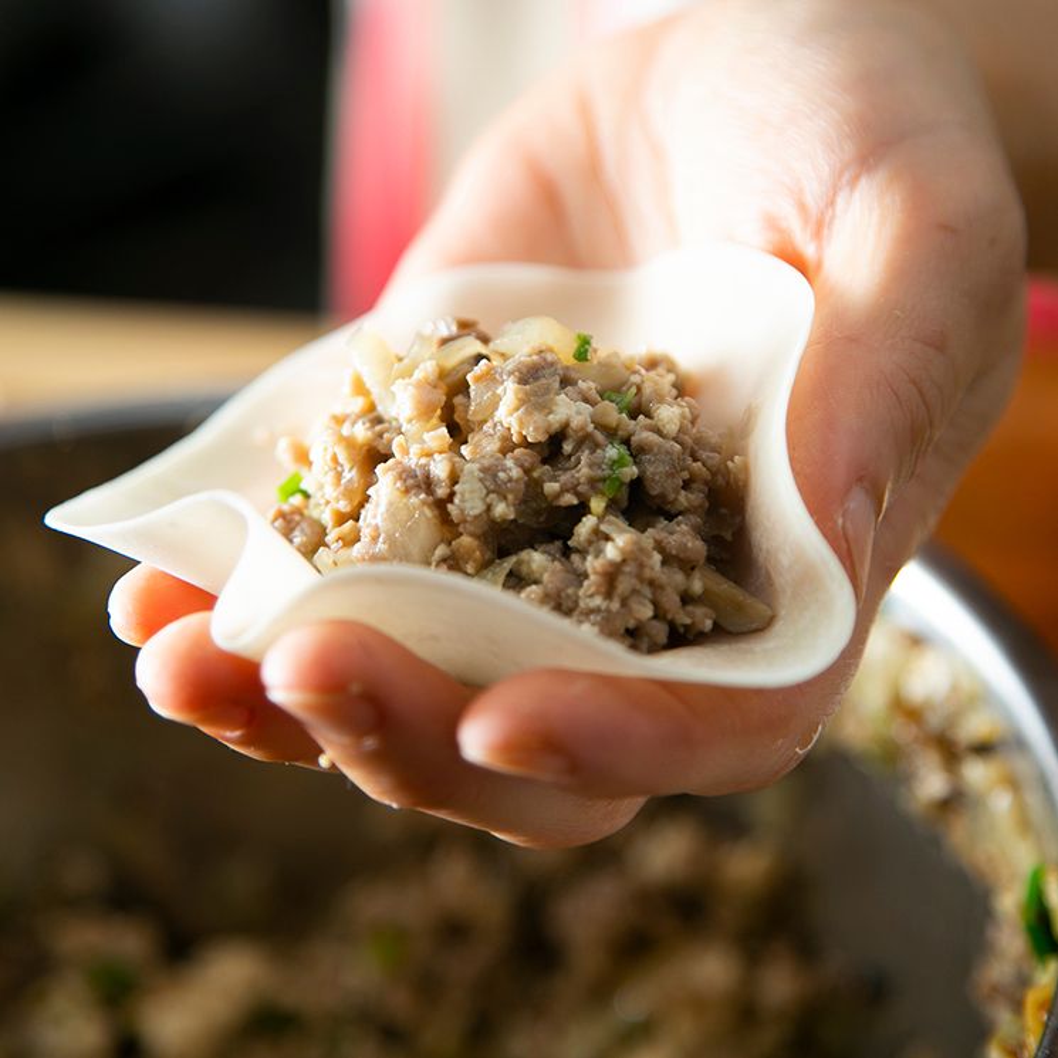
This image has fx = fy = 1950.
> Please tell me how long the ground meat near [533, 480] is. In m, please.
0.055 m
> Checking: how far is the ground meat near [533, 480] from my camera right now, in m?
0.226 m
